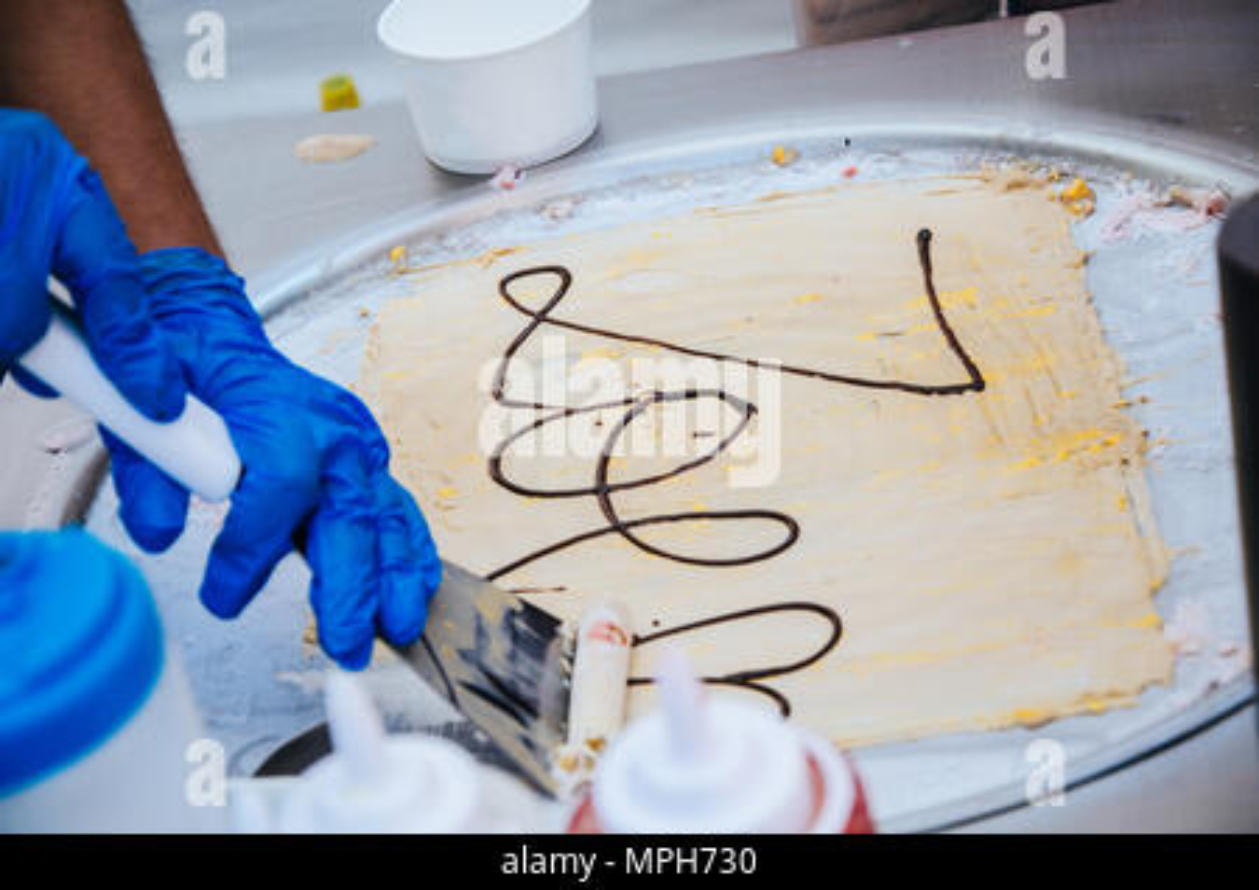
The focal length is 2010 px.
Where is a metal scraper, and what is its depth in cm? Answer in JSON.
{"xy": [463, 611], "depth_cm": 74.2}
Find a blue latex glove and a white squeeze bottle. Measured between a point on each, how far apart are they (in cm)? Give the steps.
Blue latex glove: pixel (281, 471), depth ≈ 69.7 cm
White squeeze bottle: pixel (717, 771), depth ≈ 45.8 cm
Gap across the image ≈ 15.5 cm
Depth gap = 69.7 − 45.8 = 23.9 cm
Distance = √(gap across the image² + depth gap²) = √(15.5² + 23.9²) = 28.5 cm
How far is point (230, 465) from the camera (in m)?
0.683
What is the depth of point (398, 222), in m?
1.047
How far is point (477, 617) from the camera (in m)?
0.742
